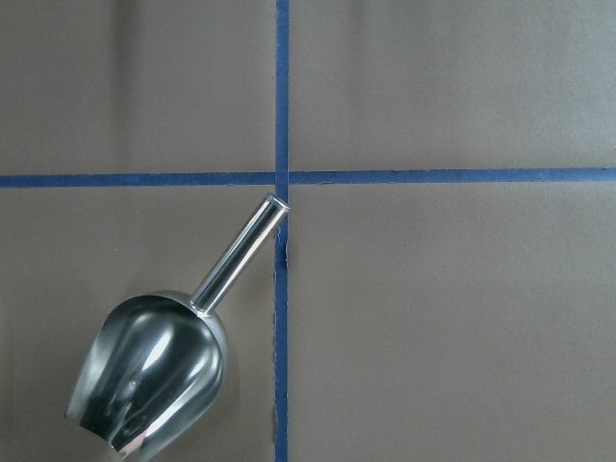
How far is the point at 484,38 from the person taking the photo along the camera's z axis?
346mm

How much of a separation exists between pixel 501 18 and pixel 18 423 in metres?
0.503

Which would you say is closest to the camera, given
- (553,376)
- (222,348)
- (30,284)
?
(222,348)

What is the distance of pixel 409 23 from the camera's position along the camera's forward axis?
1.148 feet

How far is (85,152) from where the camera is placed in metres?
0.362

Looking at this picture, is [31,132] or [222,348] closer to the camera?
[222,348]

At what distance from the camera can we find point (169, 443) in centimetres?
32.9

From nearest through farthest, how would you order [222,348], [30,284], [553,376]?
1. [222,348]
2. [553,376]
3. [30,284]

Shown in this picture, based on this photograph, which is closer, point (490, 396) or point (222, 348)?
point (222, 348)

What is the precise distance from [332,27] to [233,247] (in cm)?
19.4

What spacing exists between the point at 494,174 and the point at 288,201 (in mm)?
161

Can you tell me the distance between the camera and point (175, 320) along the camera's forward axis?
31.3 centimetres

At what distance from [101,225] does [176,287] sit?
0.260 feet

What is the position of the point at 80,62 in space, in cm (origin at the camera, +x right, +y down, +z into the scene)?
(-18.8, -13.8, 36.5)

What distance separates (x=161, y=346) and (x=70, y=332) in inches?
3.87

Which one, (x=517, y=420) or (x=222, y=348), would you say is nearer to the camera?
(x=222, y=348)

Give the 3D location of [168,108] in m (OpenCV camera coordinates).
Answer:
(-0.113, -0.098, 0.359)

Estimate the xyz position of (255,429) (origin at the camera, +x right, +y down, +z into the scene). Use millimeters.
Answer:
(-42, 157, 349)

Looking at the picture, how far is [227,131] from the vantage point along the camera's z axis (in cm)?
35.6

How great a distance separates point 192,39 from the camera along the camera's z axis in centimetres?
36.0

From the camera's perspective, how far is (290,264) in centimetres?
35.1

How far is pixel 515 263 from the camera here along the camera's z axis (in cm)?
34.1

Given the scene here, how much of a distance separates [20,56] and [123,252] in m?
0.186
